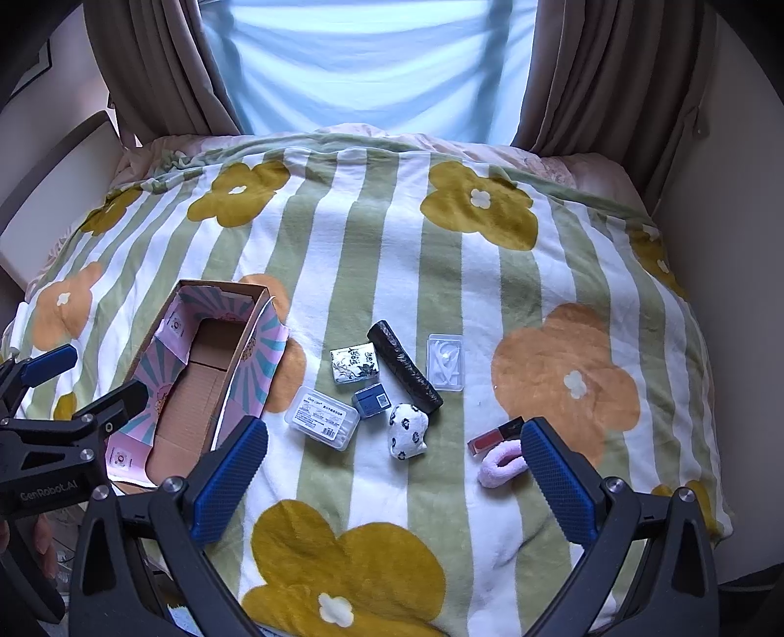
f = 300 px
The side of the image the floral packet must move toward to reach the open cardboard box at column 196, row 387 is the left.
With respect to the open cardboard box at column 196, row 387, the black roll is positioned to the right in the frame.
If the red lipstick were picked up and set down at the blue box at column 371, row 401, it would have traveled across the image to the left.
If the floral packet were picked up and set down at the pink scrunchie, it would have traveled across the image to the right.
